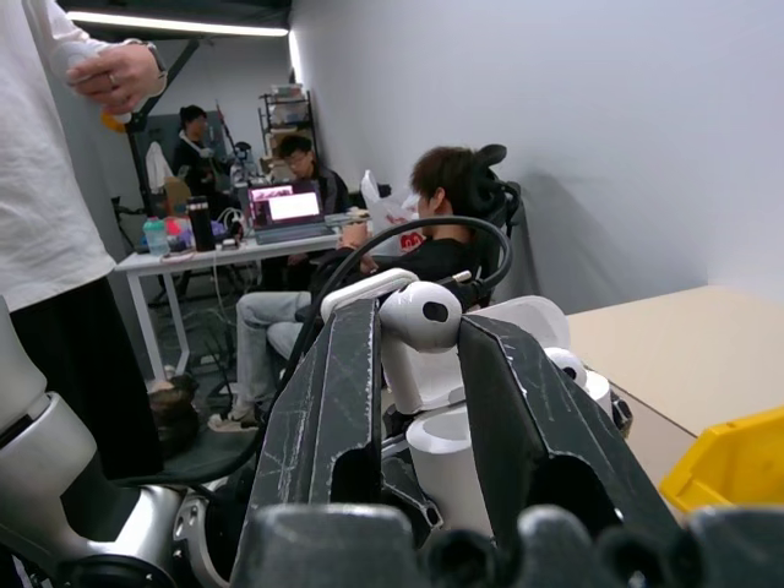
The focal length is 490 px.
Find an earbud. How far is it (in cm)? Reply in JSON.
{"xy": [422, 319], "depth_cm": 9.9}
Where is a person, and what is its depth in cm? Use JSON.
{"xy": [50, 184], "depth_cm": 77.9}
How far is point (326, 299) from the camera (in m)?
0.184
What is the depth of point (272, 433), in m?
0.062
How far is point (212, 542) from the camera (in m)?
0.281
